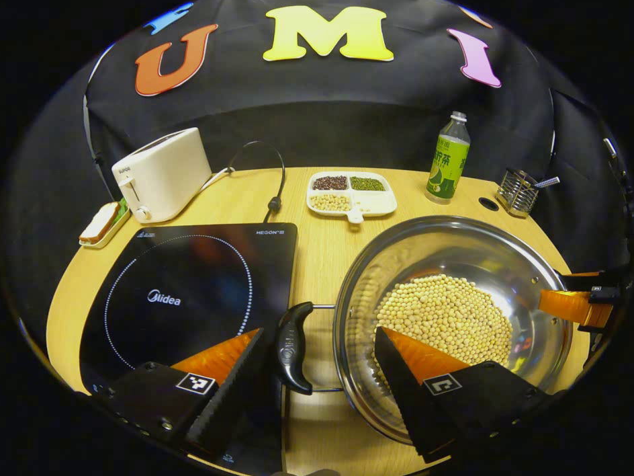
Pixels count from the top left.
Input: Looking at this photo, what's the depth of the induction cooktop near <187, 300>? (in cm) Leave out the unit.
Output: 16.7
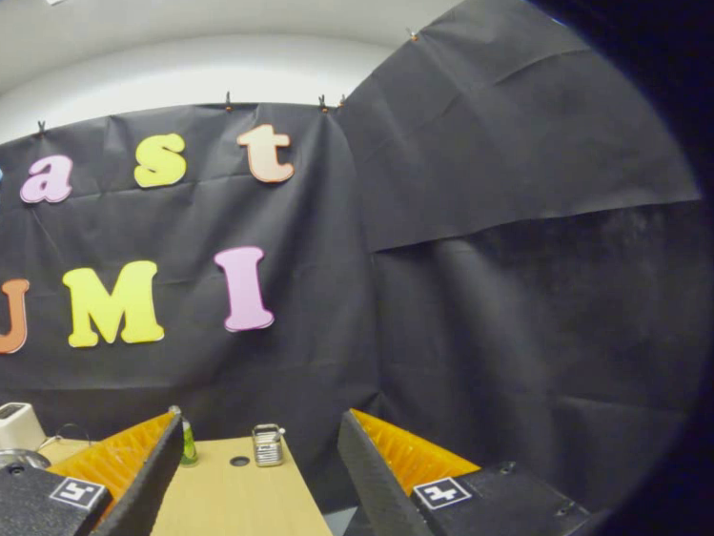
Input: Looking at this photo, what's the depth of the small metal holder near <268, 444>? (in cm) Leave out the unit.
Output: 62.0
